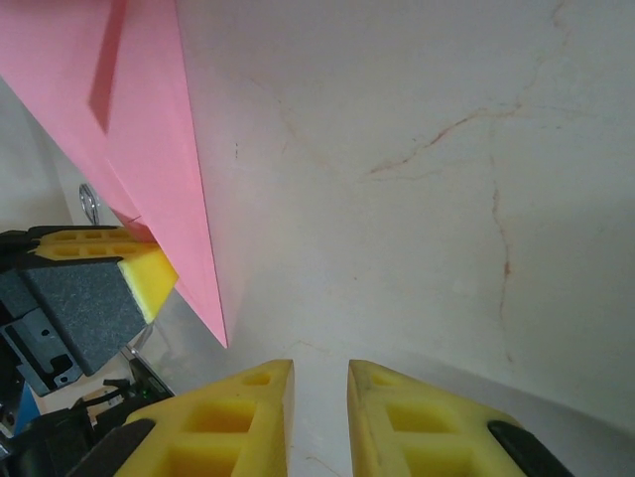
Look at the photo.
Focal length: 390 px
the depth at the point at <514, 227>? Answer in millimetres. Looks like 85 mm.
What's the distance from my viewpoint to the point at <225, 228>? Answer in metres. The depth is 0.193 m.
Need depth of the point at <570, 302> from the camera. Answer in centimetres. 8.1 cm, roughly.
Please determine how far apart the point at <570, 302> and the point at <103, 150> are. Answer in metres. About 0.190 m, straight-line.
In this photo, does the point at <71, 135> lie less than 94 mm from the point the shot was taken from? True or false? false
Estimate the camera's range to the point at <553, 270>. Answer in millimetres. I'd estimate 81 mm.
